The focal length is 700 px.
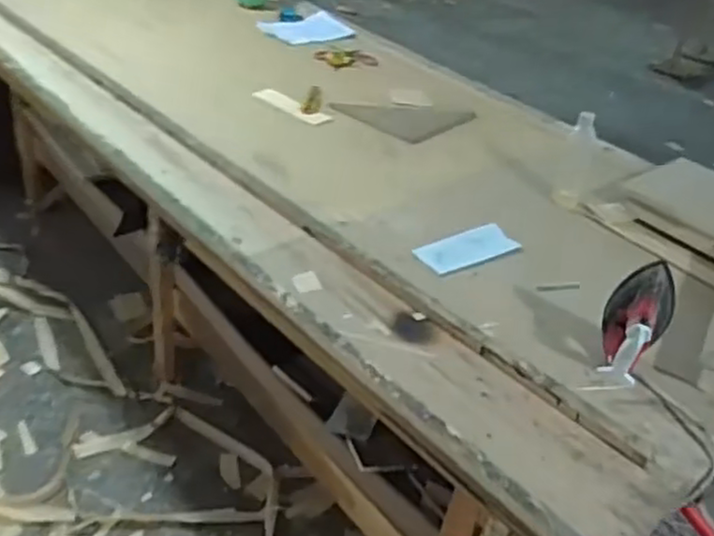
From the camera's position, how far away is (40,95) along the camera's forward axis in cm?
193.2

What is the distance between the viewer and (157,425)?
205.9 centimetres

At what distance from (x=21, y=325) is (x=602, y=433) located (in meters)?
2.073

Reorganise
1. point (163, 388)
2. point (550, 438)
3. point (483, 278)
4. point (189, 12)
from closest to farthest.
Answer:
point (550, 438)
point (483, 278)
point (163, 388)
point (189, 12)

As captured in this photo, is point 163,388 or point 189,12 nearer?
point 163,388

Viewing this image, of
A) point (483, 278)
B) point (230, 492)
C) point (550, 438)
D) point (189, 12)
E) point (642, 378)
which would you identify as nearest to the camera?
point (550, 438)

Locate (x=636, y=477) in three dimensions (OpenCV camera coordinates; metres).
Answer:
(0.410, 0.307, 1.028)

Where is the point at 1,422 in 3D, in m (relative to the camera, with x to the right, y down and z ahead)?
(-1.068, 0.463, 2.107)

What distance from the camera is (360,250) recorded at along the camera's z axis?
4.738 feet

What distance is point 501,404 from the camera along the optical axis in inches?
43.74

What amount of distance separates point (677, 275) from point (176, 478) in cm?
138.4

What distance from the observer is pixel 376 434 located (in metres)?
1.426

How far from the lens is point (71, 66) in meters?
2.112

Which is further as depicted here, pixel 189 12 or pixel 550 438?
pixel 189 12

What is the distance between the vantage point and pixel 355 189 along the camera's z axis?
1693 millimetres

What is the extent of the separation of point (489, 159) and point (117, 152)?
0.923 m

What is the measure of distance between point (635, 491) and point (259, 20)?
86.85 inches

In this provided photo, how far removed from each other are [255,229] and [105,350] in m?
1.112

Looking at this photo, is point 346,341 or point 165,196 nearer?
point 346,341

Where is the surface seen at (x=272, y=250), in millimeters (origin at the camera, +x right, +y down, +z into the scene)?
(-172, -35, 1422)

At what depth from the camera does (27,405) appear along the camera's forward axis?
2.163 meters

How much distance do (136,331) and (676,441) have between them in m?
1.780

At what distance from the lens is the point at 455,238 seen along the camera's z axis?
1.537m
